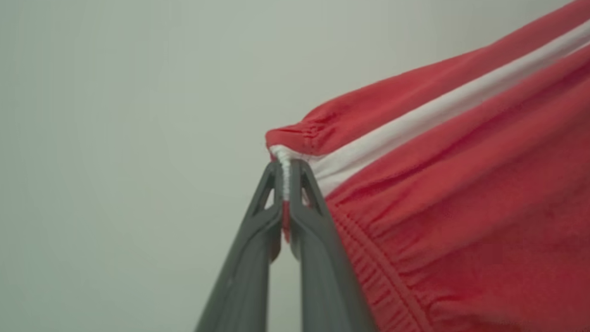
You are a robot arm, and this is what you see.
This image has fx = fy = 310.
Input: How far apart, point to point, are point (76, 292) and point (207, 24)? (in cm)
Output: approx 45.4 cm
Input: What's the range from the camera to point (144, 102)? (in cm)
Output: About 43.6 cm from the camera.
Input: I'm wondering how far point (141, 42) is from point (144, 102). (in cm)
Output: Around 8.7 cm.
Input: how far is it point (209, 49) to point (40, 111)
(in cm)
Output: I get 25.4 cm.
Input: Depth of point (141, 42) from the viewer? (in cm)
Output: Depth: 43.0 cm.
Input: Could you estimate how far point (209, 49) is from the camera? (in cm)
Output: It's about 45.5 cm away.
